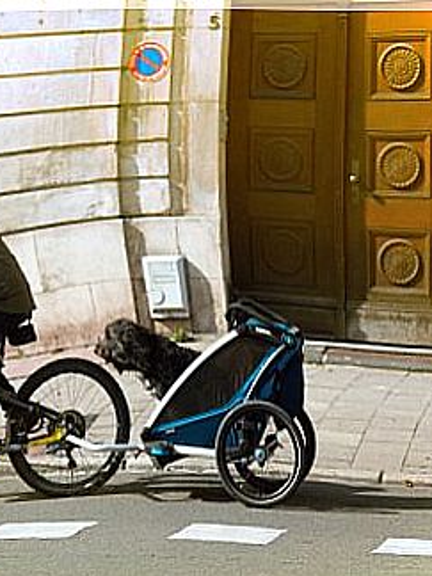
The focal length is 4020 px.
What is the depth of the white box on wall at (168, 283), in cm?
1792.2
